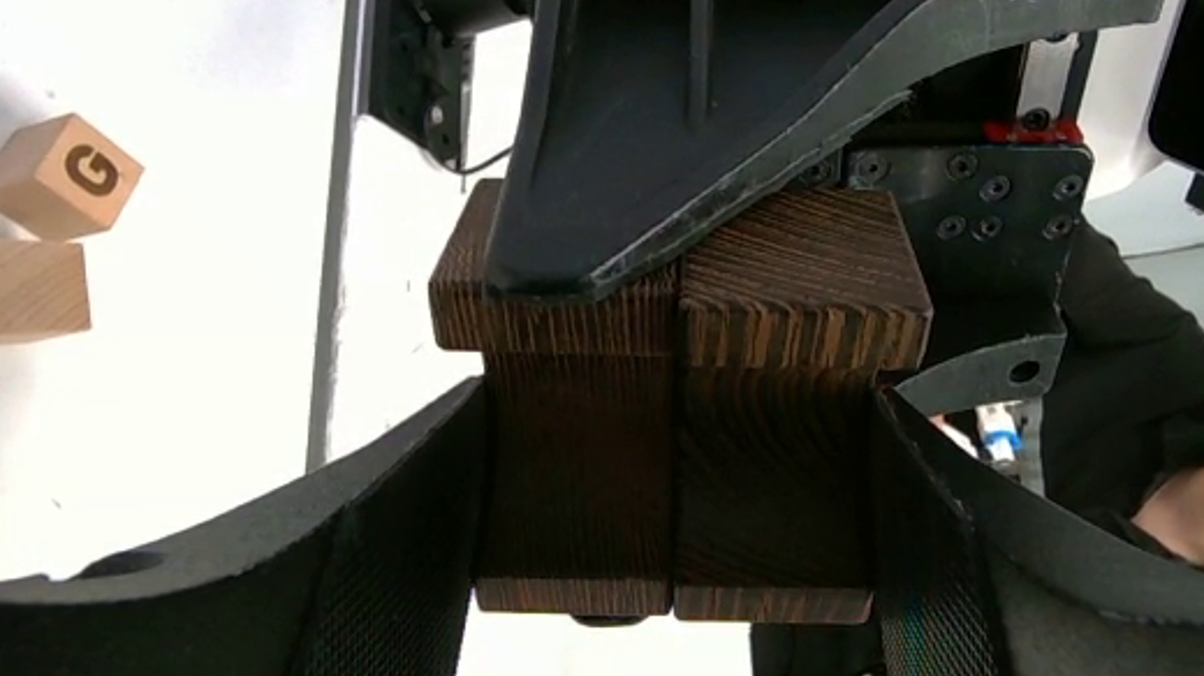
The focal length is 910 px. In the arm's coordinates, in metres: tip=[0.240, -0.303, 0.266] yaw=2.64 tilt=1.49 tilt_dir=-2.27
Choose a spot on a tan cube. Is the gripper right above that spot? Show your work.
Tan cube: at (59, 177)
Where the gripper would land: left of the picture
Gap right in the picture: about 0.015 m
Gap up in the picture: about 0.111 m
Picture right, in the arm's axes = (cos(yaw), sin(yaw)) = (cos(2.64), sin(2.64)) = (-0.877, 0.481)
Picture up, in the arm's axes = (-sin(yaw), cos(yaw)) = (-0.481, -0.877)
Move = gap right * picture right + gap up * picture up = 0.015 * (-0.877, 0.481) + 0.111 * (-0.481, -0.877) = (-0.067, -0.090) m
Target = tip + move = (0.240, -0.303) + (-0.067, -0.090) = (0.173, -0.393) m
Distance to move = sqrt((-0.067)^2 + (-0.090)^2) = 0.112 m
Lined up (within 0.02 m)? 0.112 >= 0.02, so no
